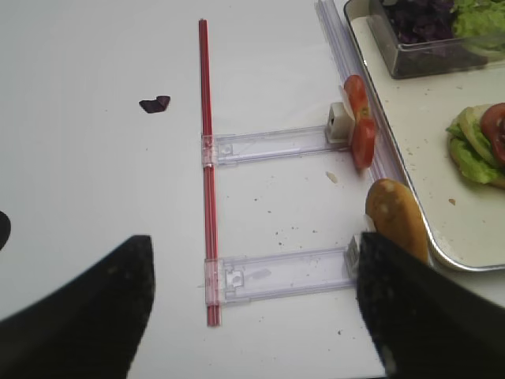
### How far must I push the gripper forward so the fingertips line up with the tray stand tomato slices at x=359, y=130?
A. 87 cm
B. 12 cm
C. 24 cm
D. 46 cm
C.

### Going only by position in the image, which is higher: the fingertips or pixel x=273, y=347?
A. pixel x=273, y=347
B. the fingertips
B.

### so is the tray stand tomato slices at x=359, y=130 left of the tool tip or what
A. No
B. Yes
A.

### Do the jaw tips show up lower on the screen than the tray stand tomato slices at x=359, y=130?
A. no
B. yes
B.

